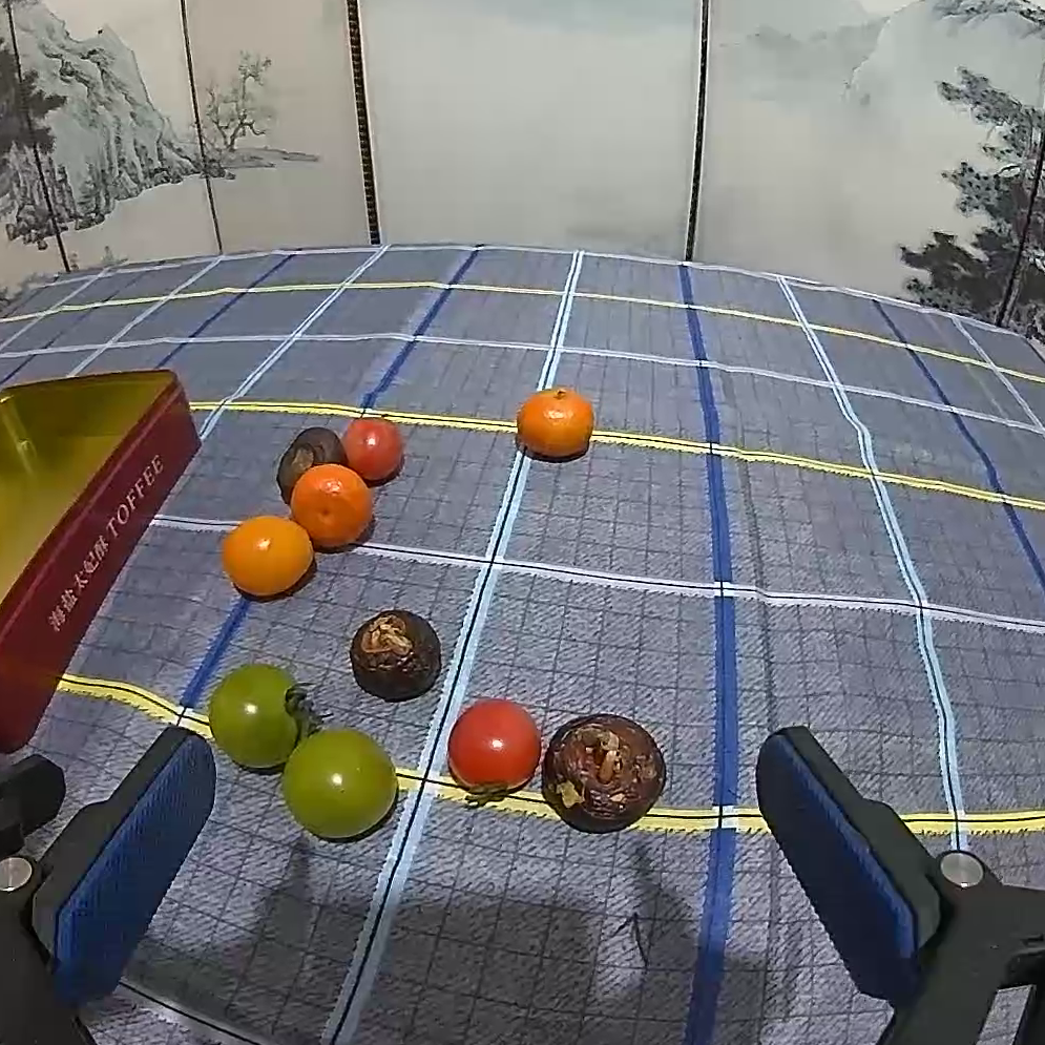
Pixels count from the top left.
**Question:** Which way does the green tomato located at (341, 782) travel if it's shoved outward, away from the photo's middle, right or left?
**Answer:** Left.

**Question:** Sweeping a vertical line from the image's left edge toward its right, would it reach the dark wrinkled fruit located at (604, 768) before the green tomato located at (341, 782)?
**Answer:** No.

